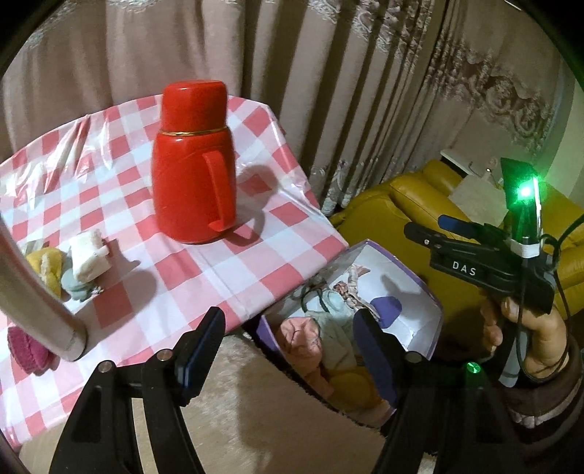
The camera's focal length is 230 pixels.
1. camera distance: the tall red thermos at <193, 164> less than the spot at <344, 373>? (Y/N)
Y.
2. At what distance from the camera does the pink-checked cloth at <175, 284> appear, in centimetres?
26.8 centimetres.
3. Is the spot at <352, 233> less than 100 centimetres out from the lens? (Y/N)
Y.
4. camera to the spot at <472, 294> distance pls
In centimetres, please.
53.4 centimetres.
